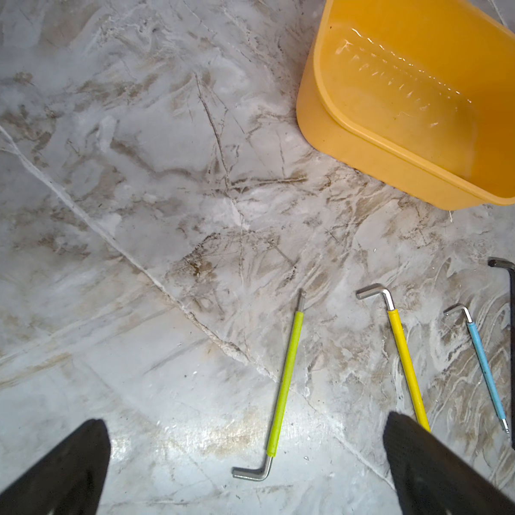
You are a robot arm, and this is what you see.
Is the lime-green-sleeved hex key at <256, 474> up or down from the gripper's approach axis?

down

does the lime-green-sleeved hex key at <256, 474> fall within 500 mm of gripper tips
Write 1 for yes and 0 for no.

1

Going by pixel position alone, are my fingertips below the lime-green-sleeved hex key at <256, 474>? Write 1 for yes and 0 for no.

0

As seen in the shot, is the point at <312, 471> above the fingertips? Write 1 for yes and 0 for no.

0

